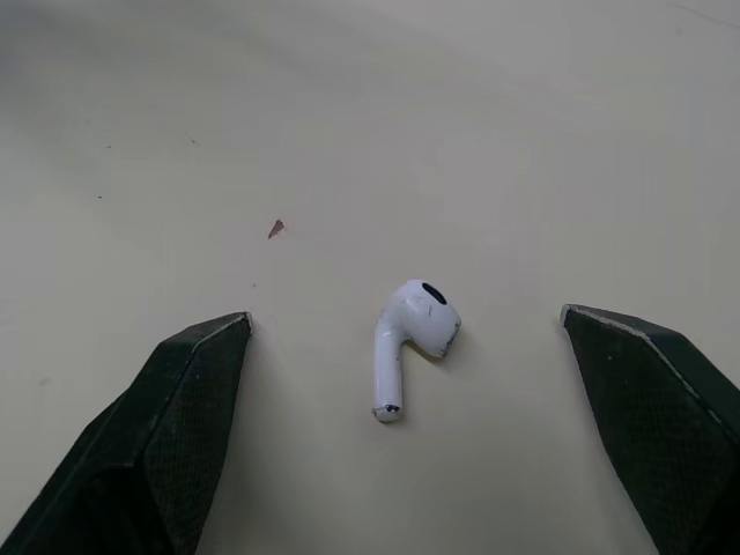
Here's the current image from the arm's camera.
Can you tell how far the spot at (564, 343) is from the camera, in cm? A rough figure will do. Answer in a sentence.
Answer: The spot at (564, 343) sits 10 cm from the camera.
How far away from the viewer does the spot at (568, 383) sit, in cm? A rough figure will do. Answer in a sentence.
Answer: The camera sees the spot at (568, 383) at a depth of 10 cm.
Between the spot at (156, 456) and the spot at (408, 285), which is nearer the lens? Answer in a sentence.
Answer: Of the spot at (408, 285) and the spot at (156, 456), the camera is closer to the spot at (156, 456).
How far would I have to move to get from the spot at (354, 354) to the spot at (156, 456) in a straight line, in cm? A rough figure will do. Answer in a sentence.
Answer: Measured point to point, the spot at (354, 354) and the spot at (156, 456) are 5 cm apart.
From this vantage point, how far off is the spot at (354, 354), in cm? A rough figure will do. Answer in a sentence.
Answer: The range from the camera to the spot at (354, 354) is 10 cm.
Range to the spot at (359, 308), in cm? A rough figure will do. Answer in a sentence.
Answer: In camera coordinates, the spot at (359, 308) has a depth of 11 cm.
